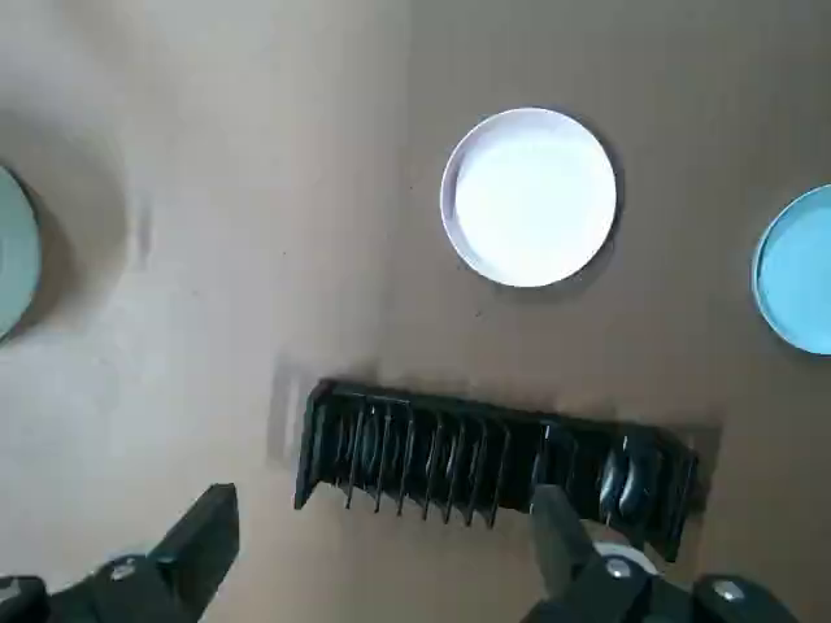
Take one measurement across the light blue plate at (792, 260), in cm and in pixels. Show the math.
Actual size ≈ 15.5 cm
Opposite edges: (791, 203), (791, 343)
Size in pixels = 343 - 203 = 140 px
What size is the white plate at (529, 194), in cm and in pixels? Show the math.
Actual size ≈ 19.0 cm
Opposite edges: (528, 108), (528, 286)
Size in pixels = 286 - 108 = 178 px
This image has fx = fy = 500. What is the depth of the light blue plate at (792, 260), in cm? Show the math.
Distance from the camera = focal length · actual size / size in pixels = 500 · 15.5 / 140 = 55.4 cm
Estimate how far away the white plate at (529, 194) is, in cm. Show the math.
Distance from the camera = focal length · actual size / size in pixels = 500 · 19.0 / 178 = 53.4 cm
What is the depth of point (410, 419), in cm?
53.4
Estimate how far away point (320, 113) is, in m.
0.54
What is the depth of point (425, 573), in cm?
59.8
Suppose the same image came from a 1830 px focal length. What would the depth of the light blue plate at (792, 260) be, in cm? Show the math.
Distance from the camera = focal length · actual size / size in pixels = 1830 · 15.5 / 140 = 202.6 cm
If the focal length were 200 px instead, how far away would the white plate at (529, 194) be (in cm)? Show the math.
Distance from the camera = focal length · actual size / size in pixels = 200 · 19.0 / 178 = 21.3 cm
